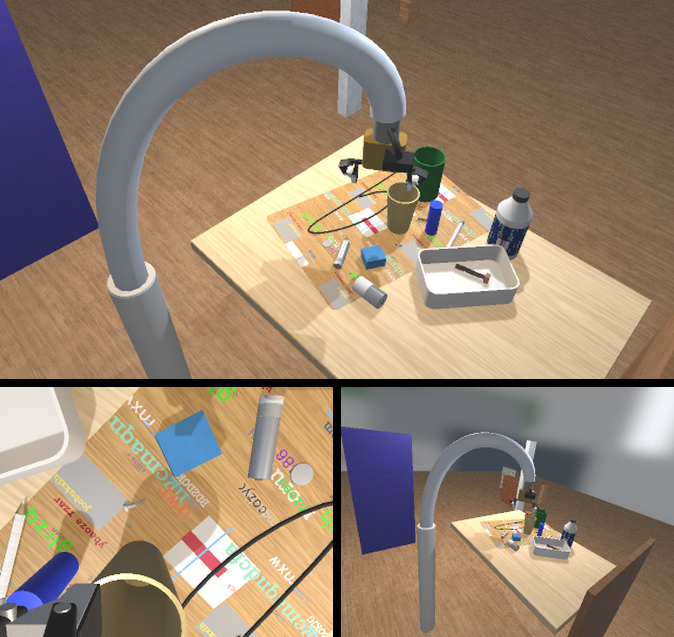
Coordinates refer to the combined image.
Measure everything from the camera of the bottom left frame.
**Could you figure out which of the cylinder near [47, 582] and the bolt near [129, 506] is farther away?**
bolt

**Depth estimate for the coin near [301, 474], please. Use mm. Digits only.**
242

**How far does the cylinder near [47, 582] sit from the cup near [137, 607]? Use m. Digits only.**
0.076

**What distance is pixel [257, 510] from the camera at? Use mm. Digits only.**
249

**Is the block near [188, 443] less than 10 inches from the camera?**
Yes.

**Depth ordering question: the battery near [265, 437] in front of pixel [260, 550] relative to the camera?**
Yes.

